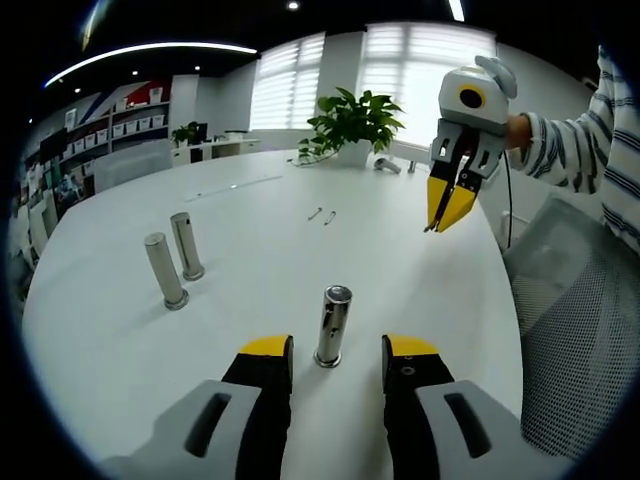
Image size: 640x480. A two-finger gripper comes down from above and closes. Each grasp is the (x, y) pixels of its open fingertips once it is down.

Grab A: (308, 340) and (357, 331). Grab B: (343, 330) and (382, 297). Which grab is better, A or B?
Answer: A

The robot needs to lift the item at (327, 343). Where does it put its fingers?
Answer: [[301, 326], [362, 336]]

